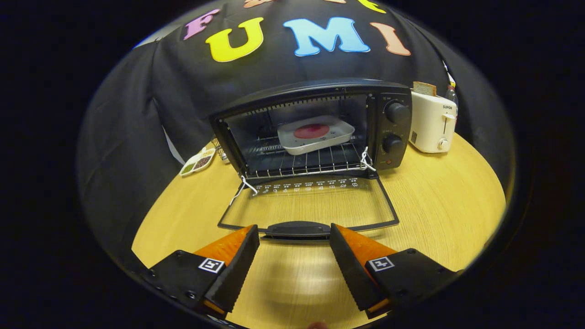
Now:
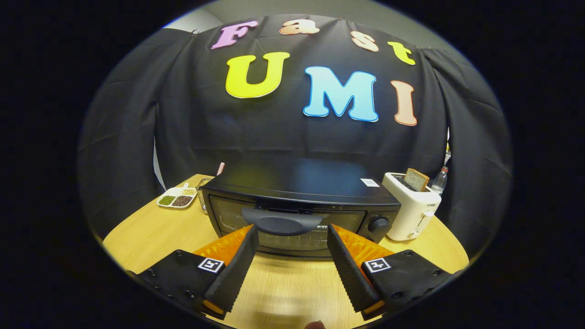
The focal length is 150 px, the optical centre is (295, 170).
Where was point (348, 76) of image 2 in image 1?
[326, 22]
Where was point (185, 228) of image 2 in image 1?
[207, 182]
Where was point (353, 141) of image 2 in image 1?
[354, 71]
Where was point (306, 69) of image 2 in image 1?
[284, 24]
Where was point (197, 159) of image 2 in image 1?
[208, 126]
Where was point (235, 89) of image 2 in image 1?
[222, 56]
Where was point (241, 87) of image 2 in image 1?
[227, 53]
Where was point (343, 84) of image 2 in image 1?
[324, 27]
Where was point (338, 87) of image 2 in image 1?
[321, 30]
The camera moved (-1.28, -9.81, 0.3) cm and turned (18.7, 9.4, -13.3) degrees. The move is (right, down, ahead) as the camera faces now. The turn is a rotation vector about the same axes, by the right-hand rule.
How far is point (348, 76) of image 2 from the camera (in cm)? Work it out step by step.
Match in image 1: (326, 22)
Lens distortion: too large to triangulate
Depth ≈ 55.7 cm
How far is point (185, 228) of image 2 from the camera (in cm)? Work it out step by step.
Match in image 1: (207, 182)
Lens distortion: too large to triangulate
Depth ≈ 28.7 cm
